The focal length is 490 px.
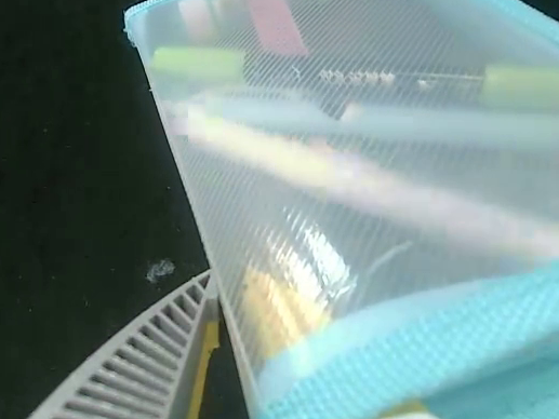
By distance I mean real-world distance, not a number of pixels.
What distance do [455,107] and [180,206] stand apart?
13.8 cm

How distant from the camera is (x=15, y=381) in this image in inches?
9.60

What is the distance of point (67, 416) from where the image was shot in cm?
8.0

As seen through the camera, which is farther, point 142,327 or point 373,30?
point 373,30

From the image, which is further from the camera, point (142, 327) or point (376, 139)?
point (376, 139)

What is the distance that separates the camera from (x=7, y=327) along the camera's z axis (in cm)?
24.5

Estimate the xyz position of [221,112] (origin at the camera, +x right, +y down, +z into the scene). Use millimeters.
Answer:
(-25, -41, 209)

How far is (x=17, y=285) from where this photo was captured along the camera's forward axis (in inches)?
9.74

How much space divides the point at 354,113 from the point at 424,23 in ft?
0.192

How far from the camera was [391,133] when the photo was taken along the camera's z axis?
20.0 cm

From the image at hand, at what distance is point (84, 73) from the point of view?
0.874 ft

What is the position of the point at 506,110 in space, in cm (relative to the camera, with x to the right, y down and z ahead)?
(9.0, -3.9, 19.7)

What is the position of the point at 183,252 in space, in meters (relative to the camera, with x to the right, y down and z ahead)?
(-0.049, 0.022, 0.249)

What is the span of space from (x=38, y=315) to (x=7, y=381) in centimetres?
3.5

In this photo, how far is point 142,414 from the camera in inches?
3.31

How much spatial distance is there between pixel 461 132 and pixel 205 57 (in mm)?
117

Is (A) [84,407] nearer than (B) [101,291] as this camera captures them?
Yes

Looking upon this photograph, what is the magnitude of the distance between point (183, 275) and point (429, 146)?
13.4 centimetres

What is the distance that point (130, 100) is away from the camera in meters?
0.263

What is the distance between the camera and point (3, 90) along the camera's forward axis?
26.6 cm

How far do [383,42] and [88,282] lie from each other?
0.600ft
